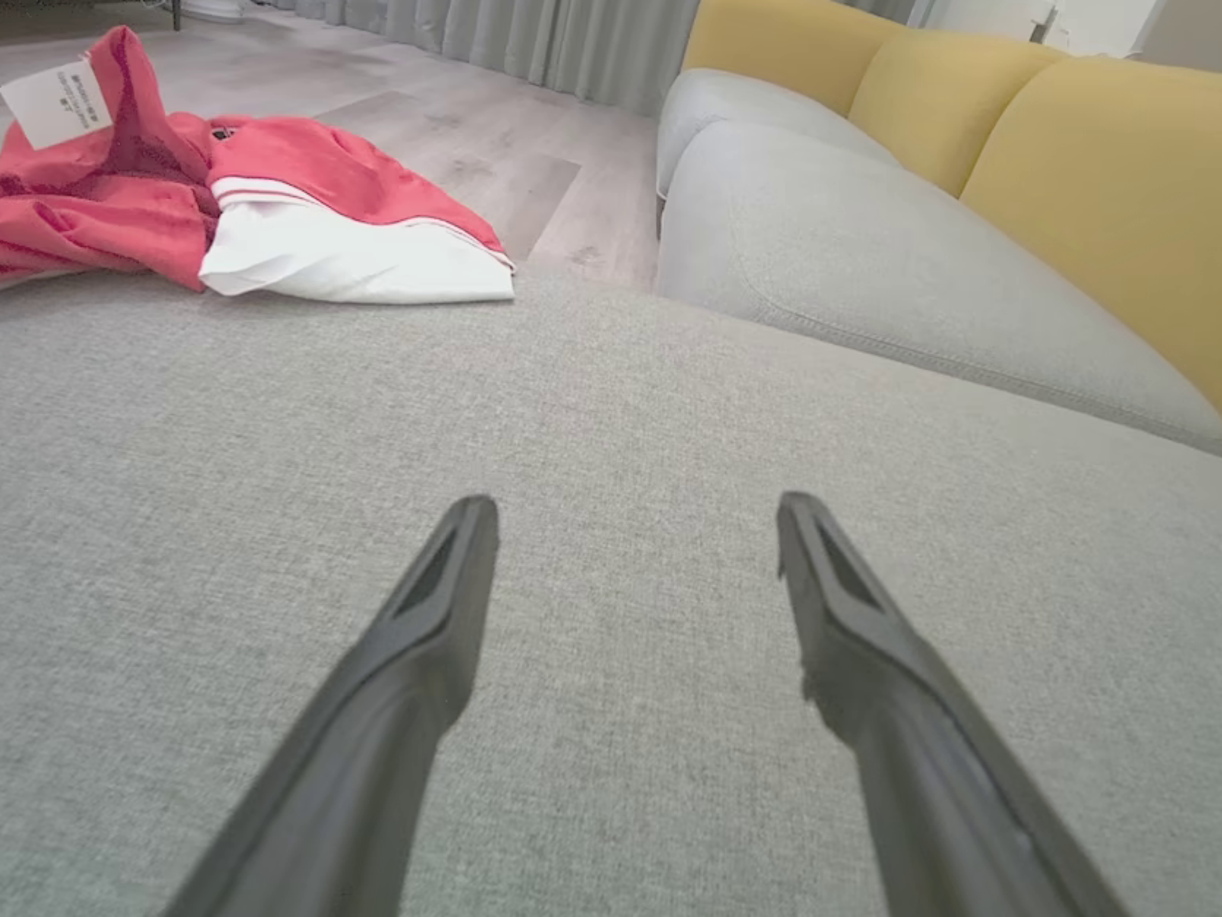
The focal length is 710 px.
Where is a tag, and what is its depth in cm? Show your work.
Pixel: (57, 103)
Edges: (16, 118), (100, 90)
Size in pixels = sqrt((100 - 16)^2 + (118 - 90)^2) = 89 px
True size ≈ 3.2 cm
Distance = focal length * true size / size in pixels = 710 * 3.2 / 89 = 25.5 cm
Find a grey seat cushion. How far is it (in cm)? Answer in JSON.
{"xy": [817, 242], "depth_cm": 74.4}
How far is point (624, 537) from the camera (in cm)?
23.6
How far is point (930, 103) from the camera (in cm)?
183.9
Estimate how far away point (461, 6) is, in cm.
331.9
